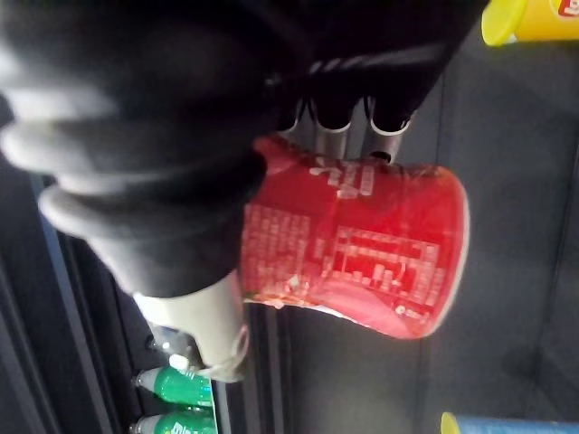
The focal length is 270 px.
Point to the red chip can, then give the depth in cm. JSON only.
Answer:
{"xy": [363, 252], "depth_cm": 8.9}

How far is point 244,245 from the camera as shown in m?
0.09

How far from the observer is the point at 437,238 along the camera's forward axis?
8.6cm

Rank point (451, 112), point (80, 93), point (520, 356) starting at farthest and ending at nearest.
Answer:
point (520, 356), point (451, 112), point (80, 93)

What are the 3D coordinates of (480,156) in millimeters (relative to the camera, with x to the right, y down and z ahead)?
(271, -96, 373)

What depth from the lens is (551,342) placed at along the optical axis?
0.42m

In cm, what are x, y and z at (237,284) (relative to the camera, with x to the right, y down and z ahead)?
(-1.3, 1.6, 7.7)

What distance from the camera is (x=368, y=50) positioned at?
0.07m

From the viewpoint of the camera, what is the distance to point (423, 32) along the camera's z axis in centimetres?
6.5

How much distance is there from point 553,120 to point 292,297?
1.499 ft

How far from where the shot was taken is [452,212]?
0.09 meters

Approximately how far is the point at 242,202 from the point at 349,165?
2.00 inches

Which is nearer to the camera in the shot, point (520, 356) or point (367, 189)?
point (367, 189)

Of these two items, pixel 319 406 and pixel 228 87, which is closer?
pixel 228 87

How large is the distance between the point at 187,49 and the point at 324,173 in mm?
61

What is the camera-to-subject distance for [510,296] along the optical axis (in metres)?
0.43

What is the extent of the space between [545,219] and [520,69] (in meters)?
0.21

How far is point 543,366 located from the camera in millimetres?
444
